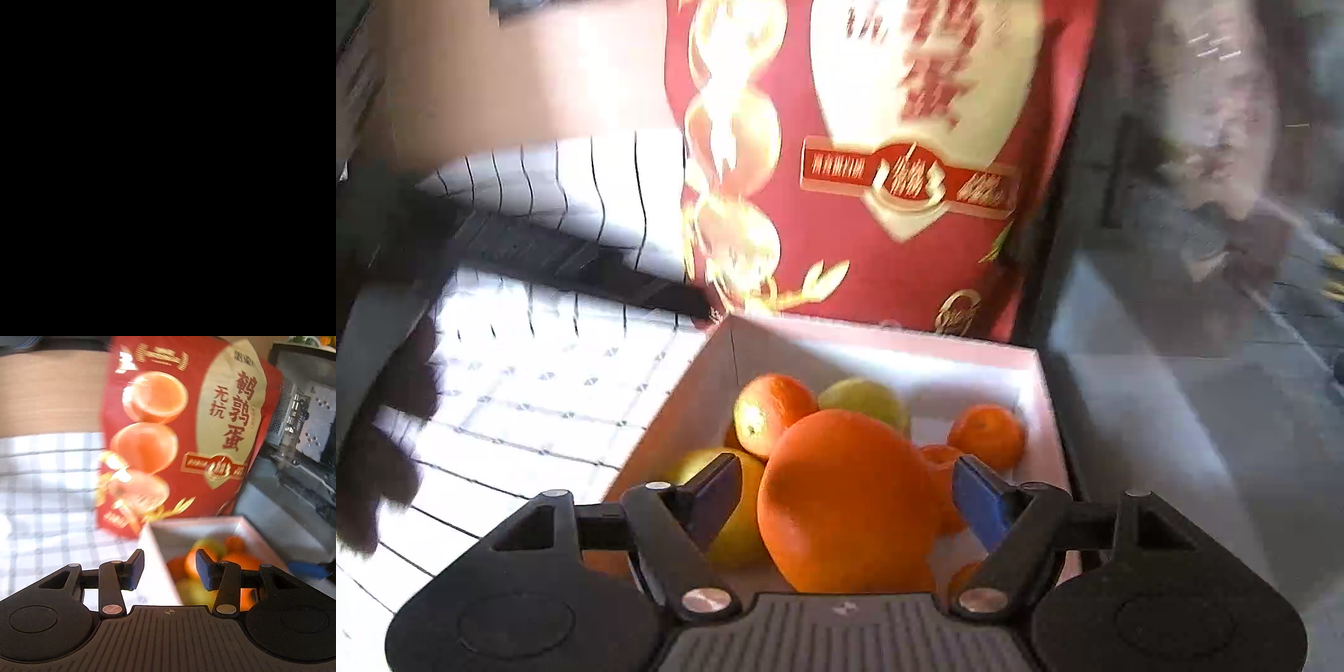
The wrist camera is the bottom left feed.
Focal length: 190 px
What's the distance to the tall red bag at (181, 439) from the camera position? Roughly is fine. Use a full sentence.
In camera coordinates, the tall red bag at (181, 439) has a depth of 25 cm.

Compute the depth of the pink box at (158, 563) in camera coordinates. Roughly is fine. Use a full sentence.
The z-distance from the camera to the pink box at (158, 563) is 23 cm.

Estimate the distance from the camera to pixel (52, 474). Roughly is fine. Use a full sentence.
In camera coordinates, pixel (52, 474) has a depth of 29 cm.

Has the checked cloth at (26, 504) got more than 42 cm of space between it and the camera?
no

Given 10 cm, is the dark computer case at (324, 426) nearer the camera than that?
no

